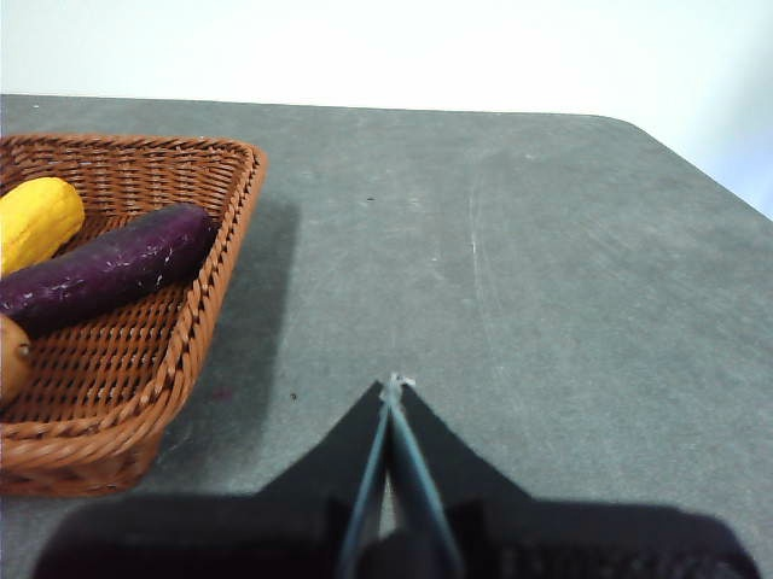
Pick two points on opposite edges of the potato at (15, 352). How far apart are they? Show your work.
Real span: about 3.0 cm
Endpoints: (15, 323), (15, 396)
Span in pixels = 396 - 323 = 73 px
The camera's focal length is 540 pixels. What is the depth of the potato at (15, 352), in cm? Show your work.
Depth = focal length * real span / span in pixels = 540 * 3.0 / 73 = 22.2 cm
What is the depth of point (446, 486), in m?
0.082
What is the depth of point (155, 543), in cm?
5.3
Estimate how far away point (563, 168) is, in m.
0.579
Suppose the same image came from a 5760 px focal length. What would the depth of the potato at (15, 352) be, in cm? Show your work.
Depth = focal length * real span / span in pixels = 5760 * 3.0 / 73 = 236.7 cm
